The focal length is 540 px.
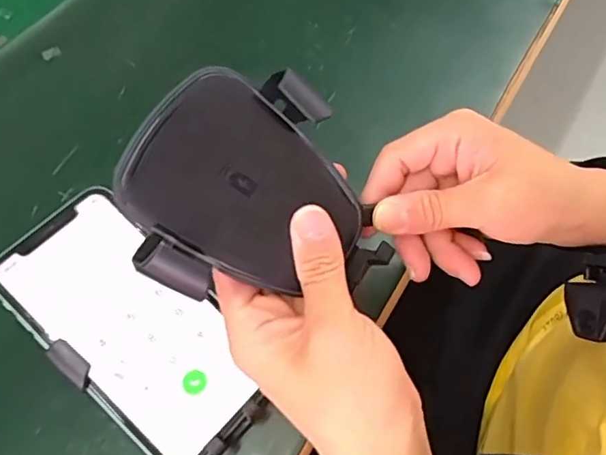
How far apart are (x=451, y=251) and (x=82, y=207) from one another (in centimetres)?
20.2

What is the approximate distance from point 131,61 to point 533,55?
31.2cm

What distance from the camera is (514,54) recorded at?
40.1 cm

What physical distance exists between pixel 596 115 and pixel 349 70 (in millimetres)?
1177

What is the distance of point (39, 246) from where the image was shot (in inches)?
12.08

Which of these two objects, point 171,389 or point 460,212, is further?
point 171,389

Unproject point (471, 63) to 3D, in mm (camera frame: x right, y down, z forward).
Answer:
(132, -129, 403)

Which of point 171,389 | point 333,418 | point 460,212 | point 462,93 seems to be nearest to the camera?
point 333,418

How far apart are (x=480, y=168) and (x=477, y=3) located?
0.789 feet

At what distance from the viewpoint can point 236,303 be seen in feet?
0.77

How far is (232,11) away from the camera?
0.43 m

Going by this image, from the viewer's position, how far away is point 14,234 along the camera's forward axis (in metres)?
0.36

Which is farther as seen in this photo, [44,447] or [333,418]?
[44,447]

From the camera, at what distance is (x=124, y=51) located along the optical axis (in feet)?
1.37

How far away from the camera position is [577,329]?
0.28 m

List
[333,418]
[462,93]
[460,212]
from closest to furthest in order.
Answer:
[333,418] < [460,212] < [462,93]

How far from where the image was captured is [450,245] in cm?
26.6

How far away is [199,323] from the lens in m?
0.31

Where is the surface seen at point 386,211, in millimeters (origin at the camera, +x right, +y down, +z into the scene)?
(40, -8, 252)

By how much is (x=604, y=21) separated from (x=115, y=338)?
1692mm

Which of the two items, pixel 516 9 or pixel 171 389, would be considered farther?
pixel 516 9

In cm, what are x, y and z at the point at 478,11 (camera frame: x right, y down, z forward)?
(14.5, -17.8, 41.9)

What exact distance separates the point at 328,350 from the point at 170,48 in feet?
0.98
